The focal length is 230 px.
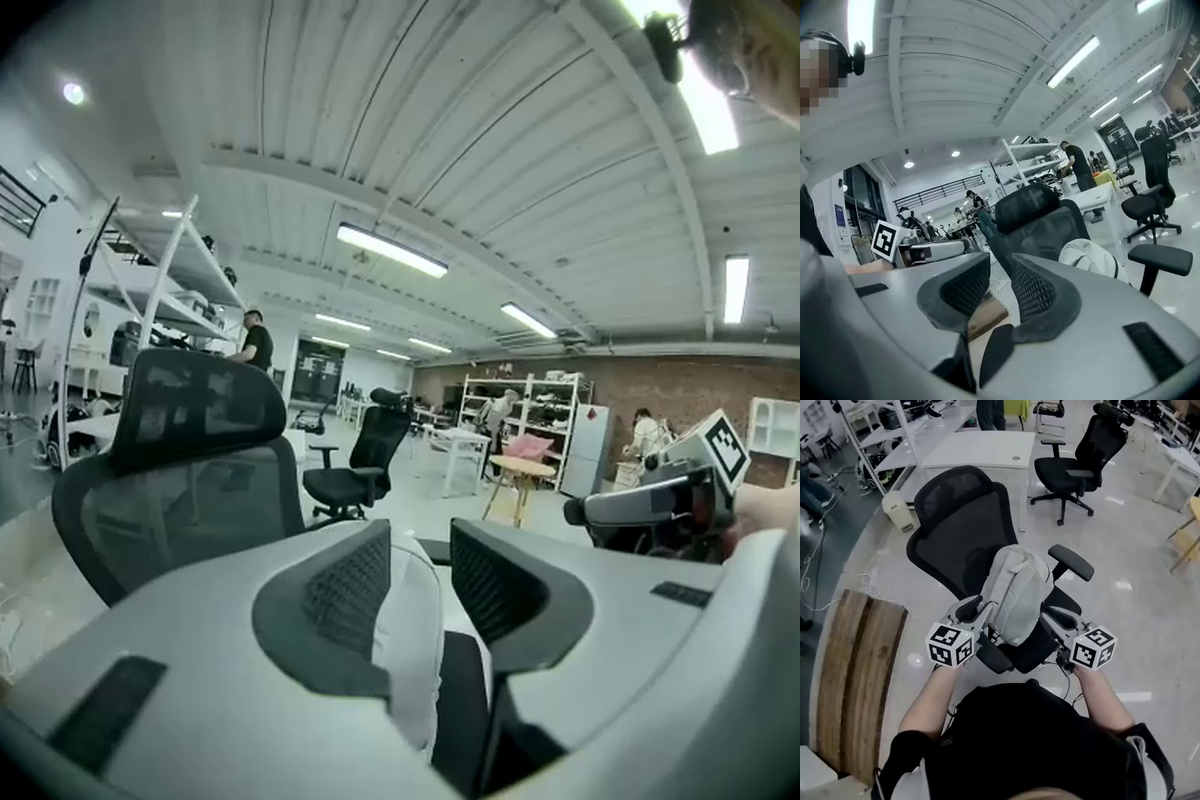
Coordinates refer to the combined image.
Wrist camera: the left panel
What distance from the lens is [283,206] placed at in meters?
2.030

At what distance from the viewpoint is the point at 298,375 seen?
4.751m

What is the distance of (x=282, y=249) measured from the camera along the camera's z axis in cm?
292.3

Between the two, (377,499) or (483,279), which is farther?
(483,279)

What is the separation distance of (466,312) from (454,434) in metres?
2.465

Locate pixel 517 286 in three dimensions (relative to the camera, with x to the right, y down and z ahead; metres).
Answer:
(1.385, -1.361, 2.448)

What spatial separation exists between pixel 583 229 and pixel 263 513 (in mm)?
2816

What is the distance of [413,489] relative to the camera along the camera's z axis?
2.742 metres

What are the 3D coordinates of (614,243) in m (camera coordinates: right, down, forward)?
(1.953, -1.477, 1.435)

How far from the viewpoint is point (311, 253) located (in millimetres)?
3003

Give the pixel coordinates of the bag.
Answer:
(410, 655)

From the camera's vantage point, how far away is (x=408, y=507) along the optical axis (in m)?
2.299

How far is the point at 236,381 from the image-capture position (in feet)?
1.348

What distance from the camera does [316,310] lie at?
4698 millimetres

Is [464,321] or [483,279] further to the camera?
[464,321]

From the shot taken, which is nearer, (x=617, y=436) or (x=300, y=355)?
(x=617, y=436)

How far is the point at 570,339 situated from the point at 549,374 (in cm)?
71.8

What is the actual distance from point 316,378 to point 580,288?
4830 millimetres
